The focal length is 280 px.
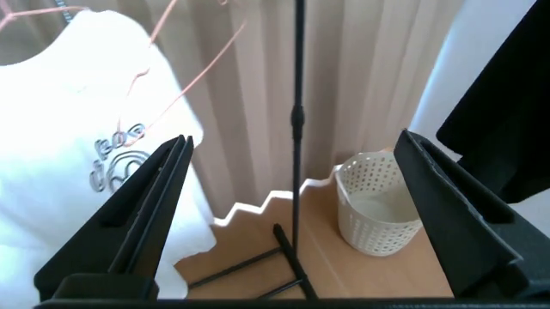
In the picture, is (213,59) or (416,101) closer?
(213,59)

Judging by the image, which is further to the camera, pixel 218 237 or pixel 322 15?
pixel 218 237

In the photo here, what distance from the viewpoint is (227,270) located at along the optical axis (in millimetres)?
1216

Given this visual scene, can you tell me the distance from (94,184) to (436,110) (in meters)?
1.521

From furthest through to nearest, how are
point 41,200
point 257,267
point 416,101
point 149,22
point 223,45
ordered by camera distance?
1. point 416,101
2. point 257,267
3. point 223,45
4. point 149,22
5. point 41,200

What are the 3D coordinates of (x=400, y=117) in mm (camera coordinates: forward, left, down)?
(1516, -699, -200)

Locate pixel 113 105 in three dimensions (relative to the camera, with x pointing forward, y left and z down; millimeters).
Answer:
(535, 299, -93)

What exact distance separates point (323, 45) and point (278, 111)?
1.000 feet

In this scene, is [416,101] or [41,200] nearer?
[41,200]

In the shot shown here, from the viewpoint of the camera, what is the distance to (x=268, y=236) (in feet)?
4.394

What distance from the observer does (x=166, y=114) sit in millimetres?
667

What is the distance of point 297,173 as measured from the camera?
804 mm

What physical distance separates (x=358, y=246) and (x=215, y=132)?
774 millimetres

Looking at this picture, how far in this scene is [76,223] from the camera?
0.484 meters

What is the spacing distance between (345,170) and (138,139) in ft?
2.944

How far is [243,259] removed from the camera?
126.2 cm

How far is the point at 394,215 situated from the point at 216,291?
2.877 feet

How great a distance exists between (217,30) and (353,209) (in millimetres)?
761

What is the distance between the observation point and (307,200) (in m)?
1.484

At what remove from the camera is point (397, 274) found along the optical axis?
118.9 cm

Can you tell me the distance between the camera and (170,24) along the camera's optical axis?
2.497 ft

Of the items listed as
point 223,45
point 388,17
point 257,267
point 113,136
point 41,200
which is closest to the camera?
point 41,200

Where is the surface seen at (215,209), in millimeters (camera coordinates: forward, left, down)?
(1328, 263, 262)
